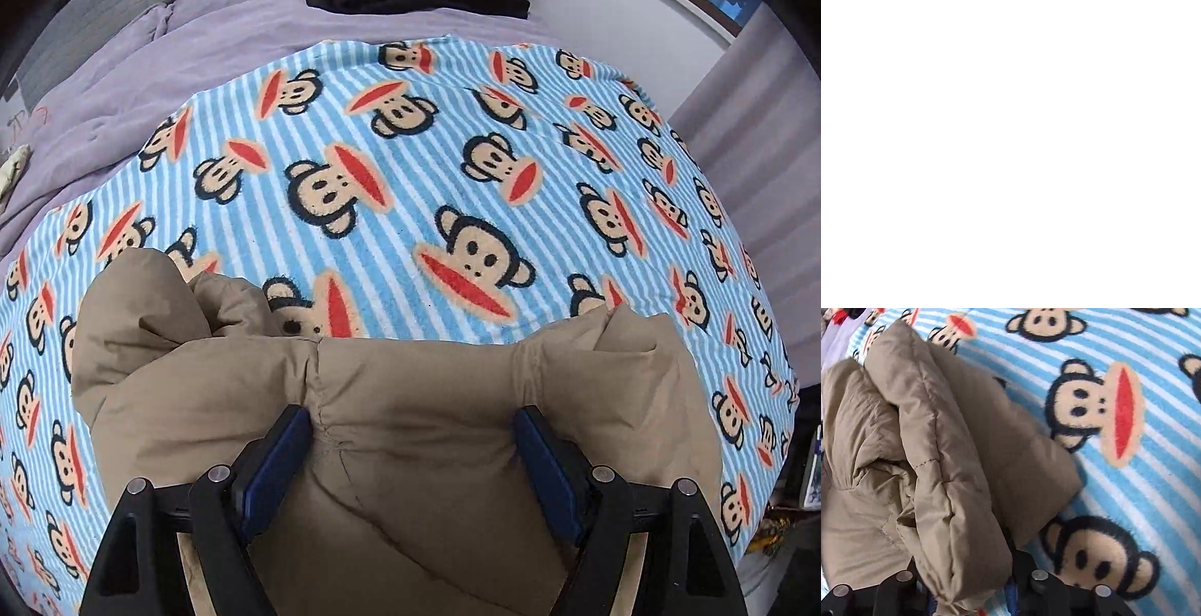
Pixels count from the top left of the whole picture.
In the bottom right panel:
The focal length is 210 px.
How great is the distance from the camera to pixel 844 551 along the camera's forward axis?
14.5 cm

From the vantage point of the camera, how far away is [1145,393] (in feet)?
0.388

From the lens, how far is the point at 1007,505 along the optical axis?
0.417ft

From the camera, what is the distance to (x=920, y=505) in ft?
0.275

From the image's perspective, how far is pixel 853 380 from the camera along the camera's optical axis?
0.130 m

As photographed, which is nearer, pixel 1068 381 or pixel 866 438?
pixel 866 438

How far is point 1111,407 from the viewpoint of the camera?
0.130 m

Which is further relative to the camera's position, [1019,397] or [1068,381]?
[1019,397]

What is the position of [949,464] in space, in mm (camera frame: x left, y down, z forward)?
(26, 1, 90)

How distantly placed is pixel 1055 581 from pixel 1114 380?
0.132 m

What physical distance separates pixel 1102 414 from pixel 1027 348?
0.308ft

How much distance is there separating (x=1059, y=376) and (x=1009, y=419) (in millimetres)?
60

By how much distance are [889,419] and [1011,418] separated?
0.260 feet

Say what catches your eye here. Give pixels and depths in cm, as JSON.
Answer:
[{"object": "jacket", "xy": [915, 452], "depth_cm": 9.2}]

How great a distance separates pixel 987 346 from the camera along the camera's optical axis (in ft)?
0.647

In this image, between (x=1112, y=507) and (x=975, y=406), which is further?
(x=975, y=406)

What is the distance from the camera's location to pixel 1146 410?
0.382ft

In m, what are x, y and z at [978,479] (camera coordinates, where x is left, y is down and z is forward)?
(0.015, 0.008, 0.097)
